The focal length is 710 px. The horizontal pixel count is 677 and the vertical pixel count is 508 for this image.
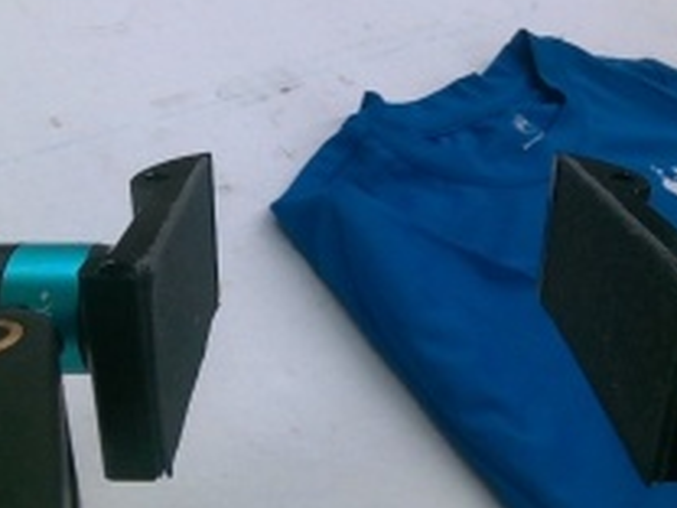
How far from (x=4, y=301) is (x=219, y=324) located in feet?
0.407

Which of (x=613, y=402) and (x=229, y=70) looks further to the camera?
(x=229, y=70)

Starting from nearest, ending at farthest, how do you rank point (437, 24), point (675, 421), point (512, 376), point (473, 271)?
1. point (675, 421)
2. point (512, 376)
3. point (473, 271)
4. point (437, 24)

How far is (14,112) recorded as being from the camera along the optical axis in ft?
0.781

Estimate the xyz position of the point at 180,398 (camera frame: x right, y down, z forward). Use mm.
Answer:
(-19, 17, 86)

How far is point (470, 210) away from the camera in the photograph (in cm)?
26.9

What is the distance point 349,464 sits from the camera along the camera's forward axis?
0.601ft

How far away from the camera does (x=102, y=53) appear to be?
0.277 metres

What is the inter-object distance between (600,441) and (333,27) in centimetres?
23.6

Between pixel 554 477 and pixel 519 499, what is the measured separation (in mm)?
11

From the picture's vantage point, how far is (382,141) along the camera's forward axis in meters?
0.268

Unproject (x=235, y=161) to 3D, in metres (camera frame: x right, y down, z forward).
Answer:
(-0.037, -0.034, 0.254)

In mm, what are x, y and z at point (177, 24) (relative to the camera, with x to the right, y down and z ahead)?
(-73, -104, 310)

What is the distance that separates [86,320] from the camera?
2.98 inches

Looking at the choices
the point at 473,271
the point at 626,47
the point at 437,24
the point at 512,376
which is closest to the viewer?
the point at 512,376

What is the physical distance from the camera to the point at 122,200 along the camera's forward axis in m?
0.224

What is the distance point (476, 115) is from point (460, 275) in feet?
0.365

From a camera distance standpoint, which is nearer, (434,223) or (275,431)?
(275,431)

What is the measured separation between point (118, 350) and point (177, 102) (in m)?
0.208

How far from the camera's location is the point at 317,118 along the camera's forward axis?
11.35 inches

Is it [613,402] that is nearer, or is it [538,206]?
[613,402]

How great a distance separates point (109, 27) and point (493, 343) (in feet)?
0.672

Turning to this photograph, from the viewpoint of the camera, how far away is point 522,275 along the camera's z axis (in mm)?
243
